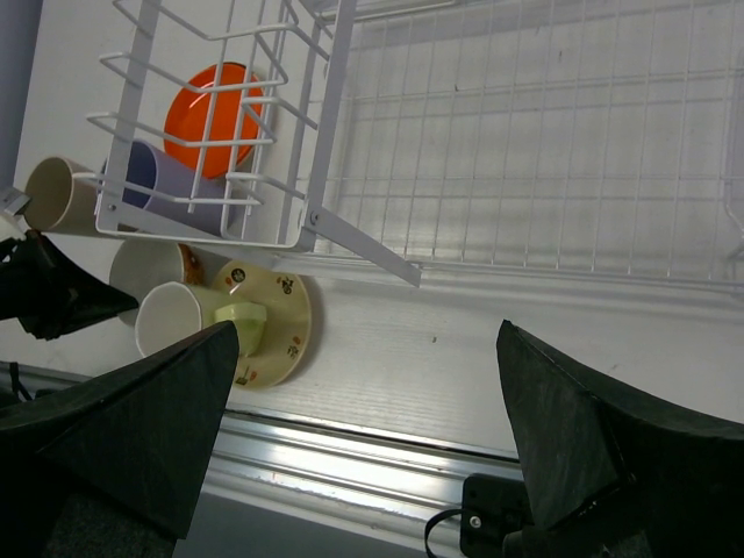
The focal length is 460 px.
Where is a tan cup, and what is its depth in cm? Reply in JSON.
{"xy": [52, 198], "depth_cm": 53.3}
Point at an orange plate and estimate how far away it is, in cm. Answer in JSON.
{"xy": [187, 115], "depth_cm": 58.5}
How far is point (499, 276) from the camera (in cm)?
43.1
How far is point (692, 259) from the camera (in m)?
0.37
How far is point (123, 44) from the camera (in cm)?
67.5
